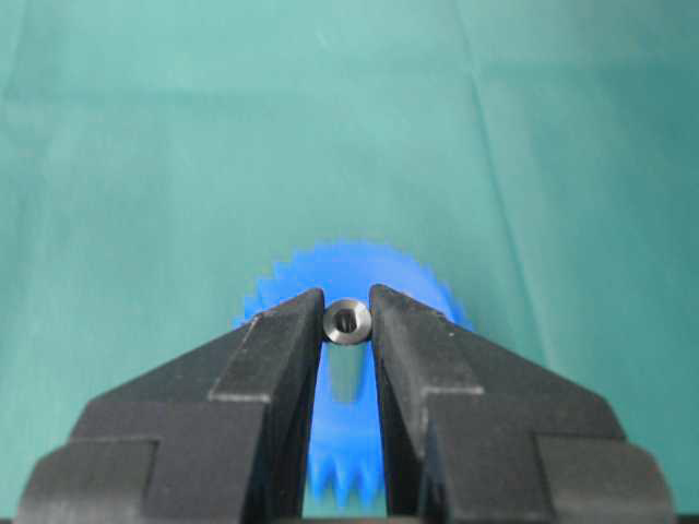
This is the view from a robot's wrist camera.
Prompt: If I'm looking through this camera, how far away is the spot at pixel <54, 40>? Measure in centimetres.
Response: About 34.3 cm.

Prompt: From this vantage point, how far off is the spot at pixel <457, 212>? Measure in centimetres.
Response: The camera is 30.5 cm from the spot at pixel <457, 212>.

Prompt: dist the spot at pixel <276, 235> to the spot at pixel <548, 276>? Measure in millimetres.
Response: About 115 mm, straight-line.

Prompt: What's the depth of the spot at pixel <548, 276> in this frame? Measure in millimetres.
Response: 296 mm.

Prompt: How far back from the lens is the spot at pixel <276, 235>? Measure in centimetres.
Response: 29.9 cm, roughly.

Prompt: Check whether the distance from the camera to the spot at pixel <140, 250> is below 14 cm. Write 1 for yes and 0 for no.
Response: 0

